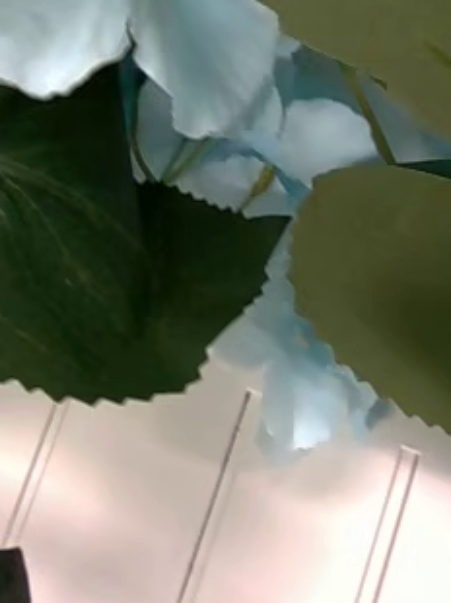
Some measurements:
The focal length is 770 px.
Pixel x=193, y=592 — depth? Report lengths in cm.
about 22.6 cm
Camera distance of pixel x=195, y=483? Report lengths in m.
about 0.230 m
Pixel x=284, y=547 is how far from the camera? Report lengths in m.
about 0.218 m
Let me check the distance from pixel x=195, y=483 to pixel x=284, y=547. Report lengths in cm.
about 3.1 cm
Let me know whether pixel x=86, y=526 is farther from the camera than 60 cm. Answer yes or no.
no
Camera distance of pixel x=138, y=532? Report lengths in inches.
about 9.2 in
